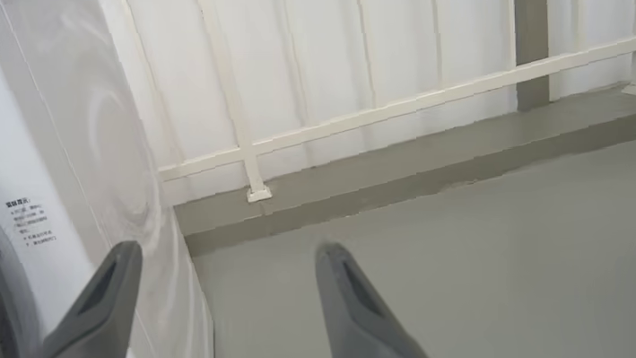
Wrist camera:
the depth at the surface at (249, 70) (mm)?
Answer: It's about 1203 mm away.
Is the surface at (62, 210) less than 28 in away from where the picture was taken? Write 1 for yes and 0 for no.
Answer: 1
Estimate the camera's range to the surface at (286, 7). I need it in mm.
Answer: The depth is 1156 mm.
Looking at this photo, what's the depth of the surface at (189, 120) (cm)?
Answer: The depth is 119.7 cm.
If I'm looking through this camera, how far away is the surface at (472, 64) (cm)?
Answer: The camera is 134.5 cm from the surface at (472, 64).
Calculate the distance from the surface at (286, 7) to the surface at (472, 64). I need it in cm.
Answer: Roughly 54.3 cm.
